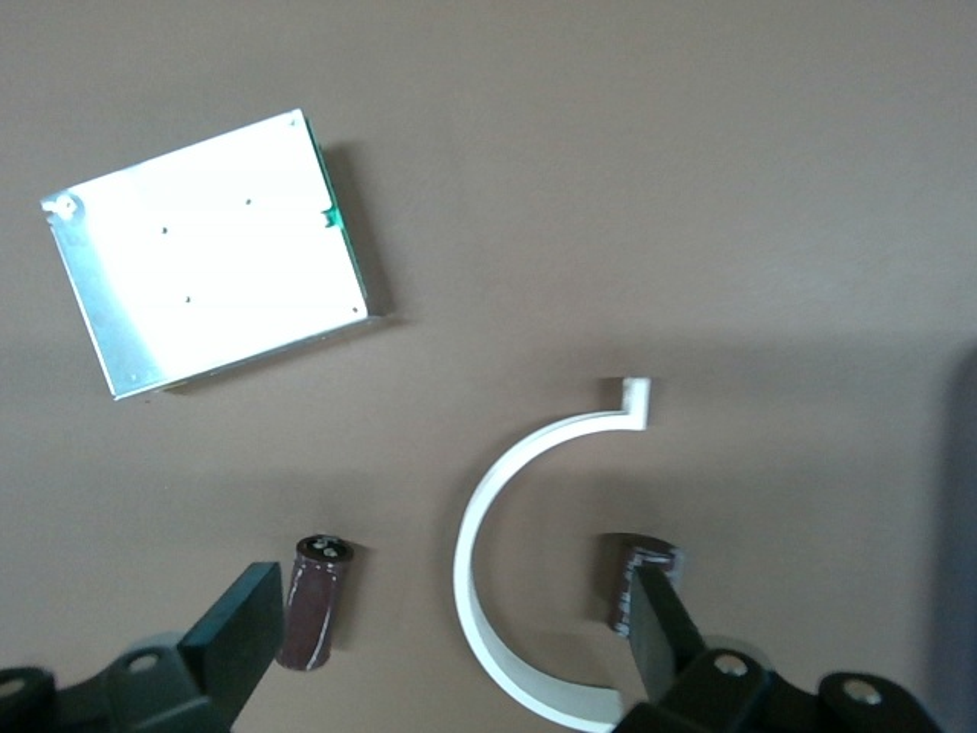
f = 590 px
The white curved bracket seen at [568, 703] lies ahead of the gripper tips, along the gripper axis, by 13.5 centimeters.
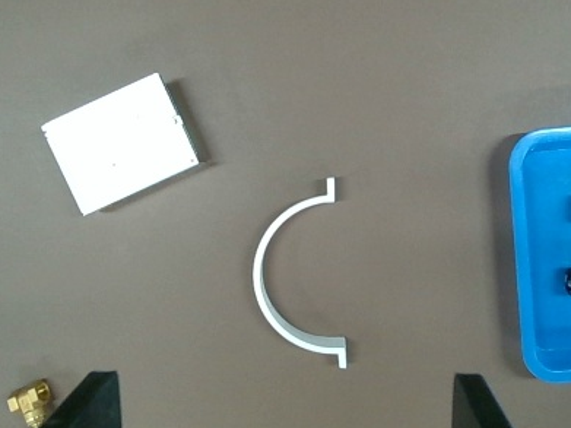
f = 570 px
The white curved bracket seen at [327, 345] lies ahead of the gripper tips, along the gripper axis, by 41.9 centimeters.
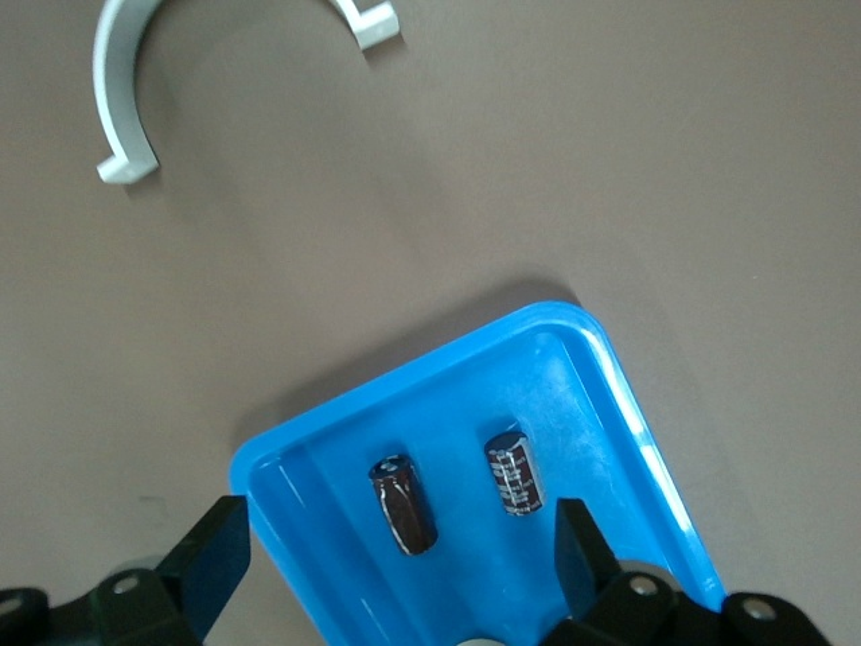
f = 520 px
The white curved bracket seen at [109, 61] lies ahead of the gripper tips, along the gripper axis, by 15.3 centimeters.
